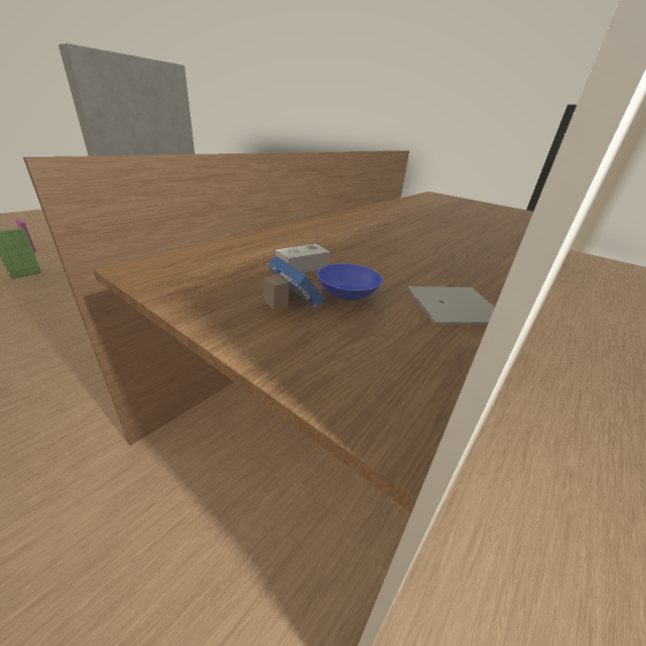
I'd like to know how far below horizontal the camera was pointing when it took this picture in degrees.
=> 32 degrees
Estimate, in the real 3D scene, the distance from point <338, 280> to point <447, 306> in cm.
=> 25.8 centimeters
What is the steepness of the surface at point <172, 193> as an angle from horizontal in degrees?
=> 90 degrees
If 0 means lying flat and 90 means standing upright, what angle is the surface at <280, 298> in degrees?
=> 90 degrees
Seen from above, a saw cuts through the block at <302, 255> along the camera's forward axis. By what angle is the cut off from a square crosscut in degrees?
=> 34 degrees
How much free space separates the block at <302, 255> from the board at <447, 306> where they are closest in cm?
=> 22.0 centimeters
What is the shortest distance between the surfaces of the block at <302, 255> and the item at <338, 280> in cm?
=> 6.9 centimeters
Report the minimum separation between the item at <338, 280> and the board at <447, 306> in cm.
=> 8.9 centimeters
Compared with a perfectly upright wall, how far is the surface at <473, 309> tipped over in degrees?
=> 90 degrees
